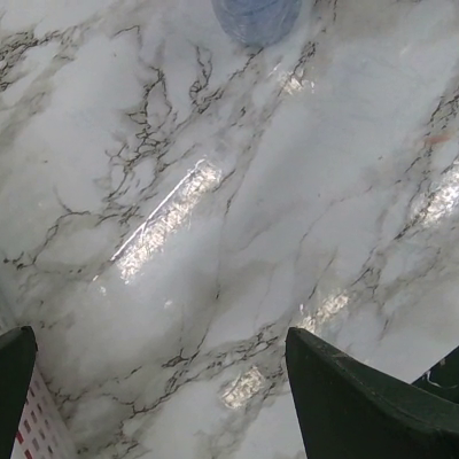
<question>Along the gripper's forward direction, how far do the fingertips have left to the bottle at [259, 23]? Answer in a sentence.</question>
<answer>Looking down the gripper's axis, the fingertips are behind the bottle at [259, 23] by 16.7 centimeters.</answer>
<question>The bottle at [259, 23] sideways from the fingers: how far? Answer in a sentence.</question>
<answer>The lateral offset of the bottle at [259, 23] from the gripper fingertips is 4.9 centimeters to the right.</answer>
